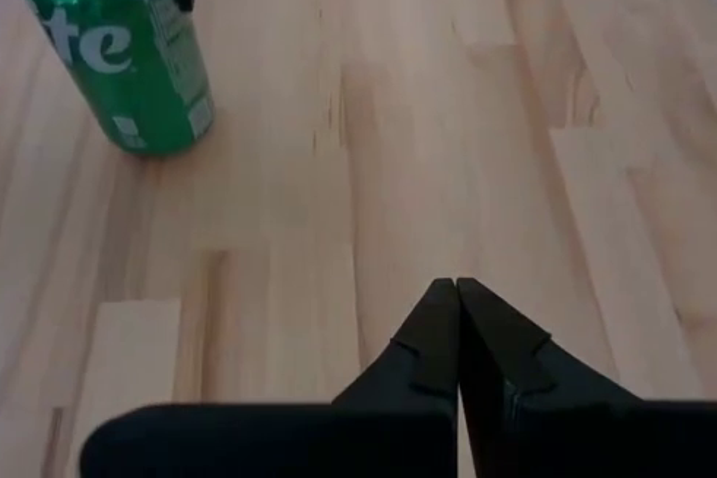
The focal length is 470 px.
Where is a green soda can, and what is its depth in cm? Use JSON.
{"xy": [117, 25], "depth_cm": 20.4}
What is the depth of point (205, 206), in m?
0.277
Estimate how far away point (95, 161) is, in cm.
28.3
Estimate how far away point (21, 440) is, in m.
0.215
